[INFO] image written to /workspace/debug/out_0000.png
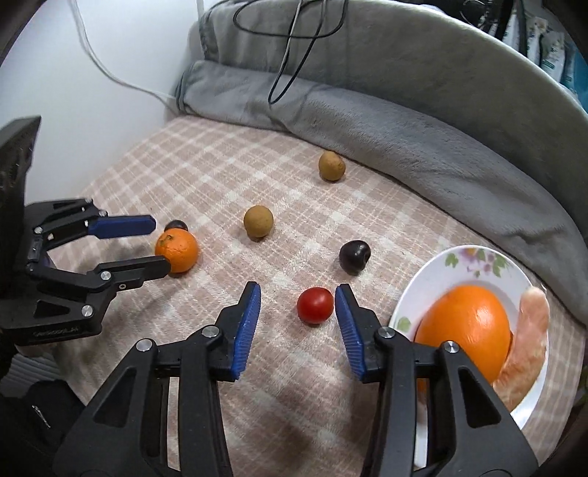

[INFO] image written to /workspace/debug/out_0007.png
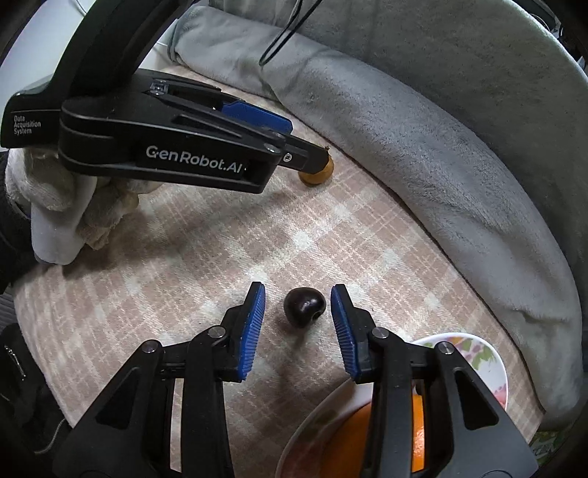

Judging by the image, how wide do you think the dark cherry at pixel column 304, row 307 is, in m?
About 0.024 m
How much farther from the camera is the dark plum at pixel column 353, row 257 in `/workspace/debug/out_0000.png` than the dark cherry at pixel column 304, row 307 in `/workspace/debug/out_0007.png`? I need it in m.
0.042 m
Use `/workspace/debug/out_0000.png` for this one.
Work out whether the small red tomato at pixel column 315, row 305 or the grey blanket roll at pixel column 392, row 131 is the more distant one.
The grey blanket roll
